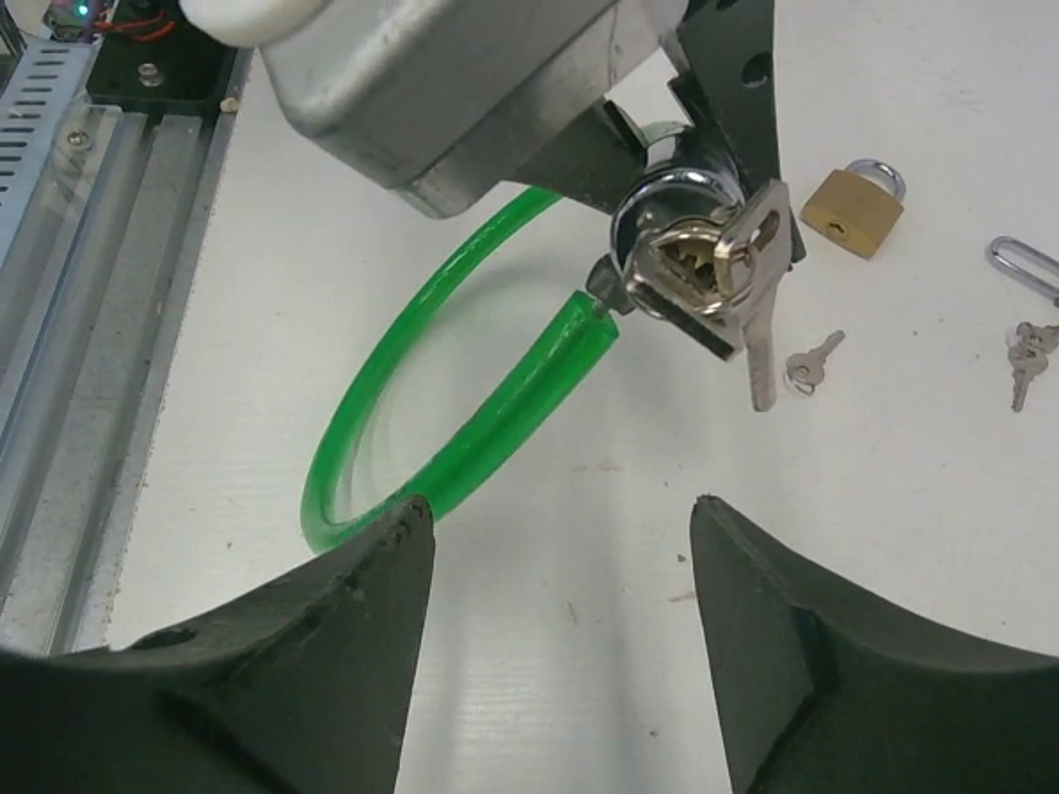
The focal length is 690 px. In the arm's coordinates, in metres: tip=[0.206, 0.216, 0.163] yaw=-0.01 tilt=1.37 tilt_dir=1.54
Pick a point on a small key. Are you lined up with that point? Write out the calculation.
Small key: at (807, 365)
Spot straight below the gripper: (527, 643)
Offset right in the picture ≈ 0.140 m
Offset up in the picture ≈ 0.142 m
Picture right, in the arm's axes = (cos(yaw), sin(yaw)) = (cos(-0.01), sin(-0.01)) = (1.000, -0.010)
Picture up, in the arm's axes = (-sin(yaw), cos(yaw)) = (0.010, 1.000)
Move = offset right × picture right + offset up × picture up = 0.140 × (1.000, -0.010) + 0.142 × (0.010, 1.000) = (0.141, 0.141) m
Goal = tip + move = (0.206, 0.216) + (0.141, 0.141) = (0.347, 0.357) m
Length of the move = √(0.141² + 0.141²) = 0.199 m
Lined up (within 0.02 m)? 0.199 ≥ 0.02, so no
